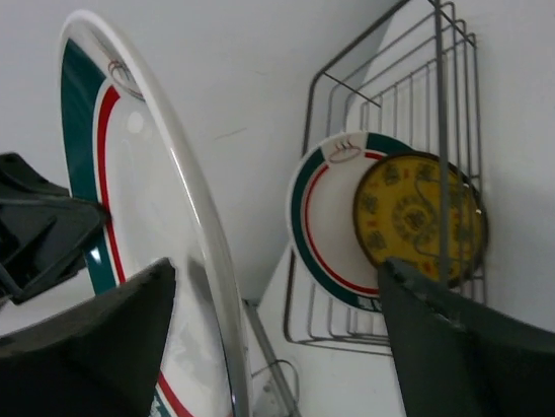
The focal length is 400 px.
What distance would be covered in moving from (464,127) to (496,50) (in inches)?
3.76

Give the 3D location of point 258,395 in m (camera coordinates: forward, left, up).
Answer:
(0.713, 0.034, -0.333)

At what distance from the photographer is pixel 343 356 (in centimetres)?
56.2

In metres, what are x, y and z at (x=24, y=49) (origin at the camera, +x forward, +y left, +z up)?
(0.587, 0.376, 0.237)

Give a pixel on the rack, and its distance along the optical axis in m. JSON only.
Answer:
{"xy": [428, 90], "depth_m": 0.543}

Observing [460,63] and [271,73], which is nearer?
[460,63]

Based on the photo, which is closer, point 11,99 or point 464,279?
point 464,279

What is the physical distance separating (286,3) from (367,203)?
48.0 cm

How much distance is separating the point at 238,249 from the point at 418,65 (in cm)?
52.2

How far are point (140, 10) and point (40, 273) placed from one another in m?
0.55

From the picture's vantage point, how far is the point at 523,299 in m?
0.36

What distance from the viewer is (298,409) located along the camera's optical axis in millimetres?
622

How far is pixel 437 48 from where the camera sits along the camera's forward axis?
41.7 cm

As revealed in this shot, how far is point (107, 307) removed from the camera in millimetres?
96

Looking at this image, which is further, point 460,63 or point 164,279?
point 460,63

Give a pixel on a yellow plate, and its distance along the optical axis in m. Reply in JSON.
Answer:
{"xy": [418, 216], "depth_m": 0.402}

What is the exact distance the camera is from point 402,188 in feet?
1.33

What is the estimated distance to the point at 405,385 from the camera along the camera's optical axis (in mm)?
116

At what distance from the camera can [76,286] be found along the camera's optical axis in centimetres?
74.6
